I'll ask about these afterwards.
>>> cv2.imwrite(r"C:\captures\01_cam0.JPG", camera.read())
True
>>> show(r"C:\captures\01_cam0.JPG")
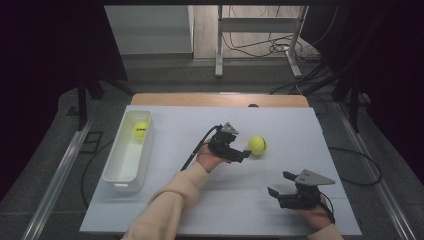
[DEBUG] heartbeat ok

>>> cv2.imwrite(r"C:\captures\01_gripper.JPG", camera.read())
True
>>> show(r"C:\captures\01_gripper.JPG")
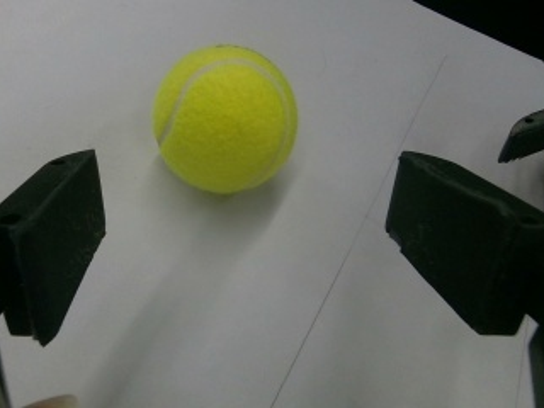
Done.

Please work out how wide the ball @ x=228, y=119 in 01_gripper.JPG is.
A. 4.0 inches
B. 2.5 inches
B. 2.5 inches

